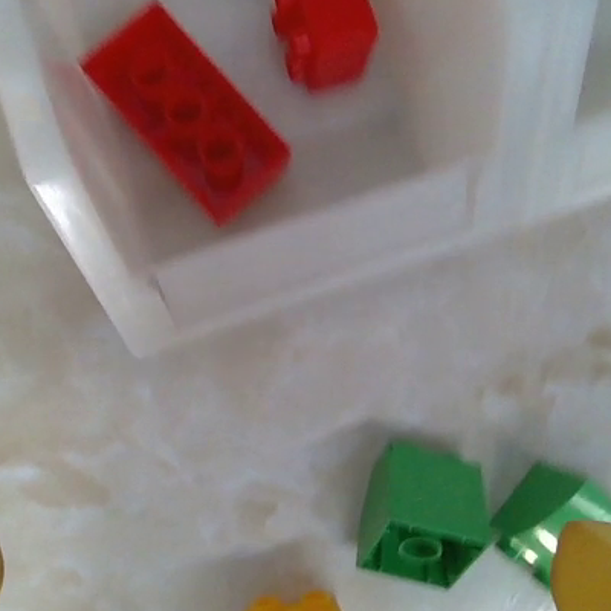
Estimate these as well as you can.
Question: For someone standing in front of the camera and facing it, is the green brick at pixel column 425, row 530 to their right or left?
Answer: left

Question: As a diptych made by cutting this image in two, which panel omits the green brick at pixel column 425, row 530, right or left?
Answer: left

